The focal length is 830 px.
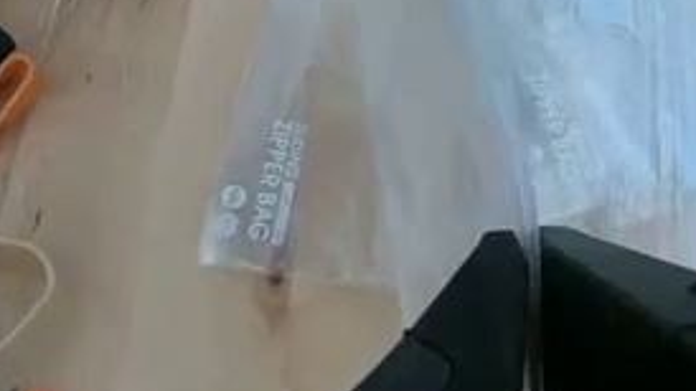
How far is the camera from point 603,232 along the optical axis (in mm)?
252

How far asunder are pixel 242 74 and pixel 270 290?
7.4 cm

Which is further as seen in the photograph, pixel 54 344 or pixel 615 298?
pixel 54 344

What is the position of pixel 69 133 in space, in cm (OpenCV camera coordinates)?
(-8.6, -2.0, 26.9)

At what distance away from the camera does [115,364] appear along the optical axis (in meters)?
0.241

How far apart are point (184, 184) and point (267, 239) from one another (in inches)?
1.26

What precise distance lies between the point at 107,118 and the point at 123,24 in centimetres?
3.6

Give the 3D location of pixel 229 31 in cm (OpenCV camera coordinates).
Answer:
(-4.0, -5.6, 28.3)

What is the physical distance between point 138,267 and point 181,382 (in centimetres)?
3.6

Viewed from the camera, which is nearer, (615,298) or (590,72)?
(615,298)

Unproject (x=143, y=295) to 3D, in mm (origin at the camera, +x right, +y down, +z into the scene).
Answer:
(-58, 28, 249)

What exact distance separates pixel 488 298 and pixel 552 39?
0.703 feet

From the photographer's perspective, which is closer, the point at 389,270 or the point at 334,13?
the point at 389,270

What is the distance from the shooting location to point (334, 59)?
0.278 m

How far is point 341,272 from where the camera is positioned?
0.250 metres

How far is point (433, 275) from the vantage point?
0.249 m

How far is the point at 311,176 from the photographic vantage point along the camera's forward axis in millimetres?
262

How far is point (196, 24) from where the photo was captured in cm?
28.4

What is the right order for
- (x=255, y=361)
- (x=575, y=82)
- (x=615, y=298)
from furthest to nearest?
(x=575, y=82) > (x=255, y=361) > (x=615, y=298)

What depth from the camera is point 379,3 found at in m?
0.286

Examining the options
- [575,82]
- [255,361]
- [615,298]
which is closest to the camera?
[615,298]

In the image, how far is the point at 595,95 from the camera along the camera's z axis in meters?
0.269
